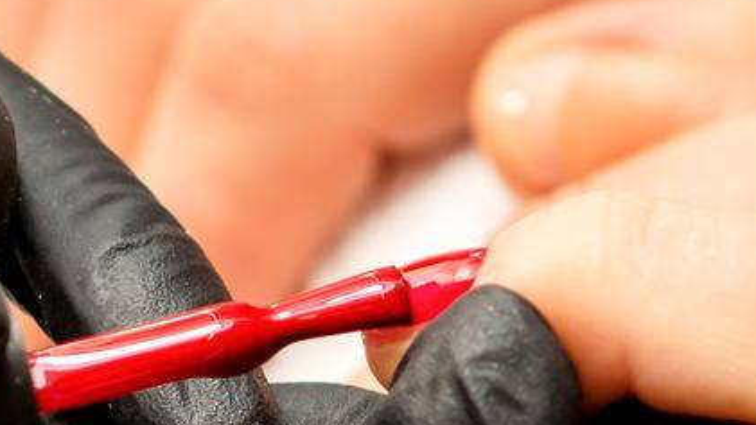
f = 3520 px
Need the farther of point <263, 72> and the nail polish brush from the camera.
point <263, 72>

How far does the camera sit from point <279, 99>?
448 mm

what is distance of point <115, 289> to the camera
347 mm

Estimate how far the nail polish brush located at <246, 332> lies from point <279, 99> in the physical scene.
123 mm

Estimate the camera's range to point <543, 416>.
318 mm

